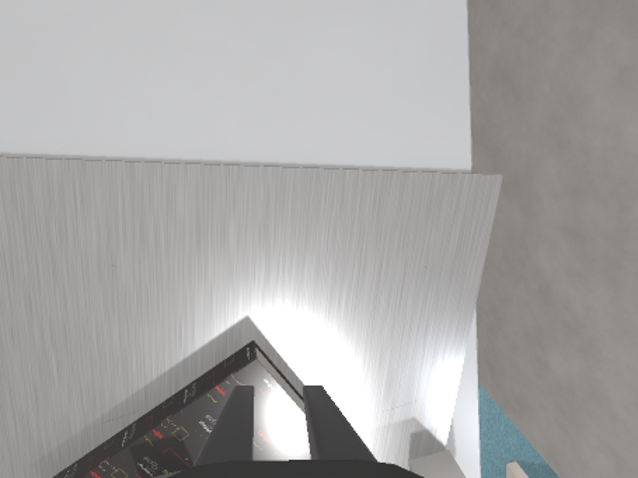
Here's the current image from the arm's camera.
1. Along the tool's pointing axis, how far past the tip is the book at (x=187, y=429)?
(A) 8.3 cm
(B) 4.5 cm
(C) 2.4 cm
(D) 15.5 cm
(D)
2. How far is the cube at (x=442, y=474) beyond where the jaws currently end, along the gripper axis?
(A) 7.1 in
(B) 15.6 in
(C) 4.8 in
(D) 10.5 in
(A)
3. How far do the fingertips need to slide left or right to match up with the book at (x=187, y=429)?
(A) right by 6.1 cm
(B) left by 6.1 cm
(B)
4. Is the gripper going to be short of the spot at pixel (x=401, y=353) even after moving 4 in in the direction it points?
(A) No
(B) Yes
(B)
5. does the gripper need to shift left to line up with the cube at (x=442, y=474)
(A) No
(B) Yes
(A)
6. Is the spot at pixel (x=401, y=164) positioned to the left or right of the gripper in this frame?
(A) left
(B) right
(B)
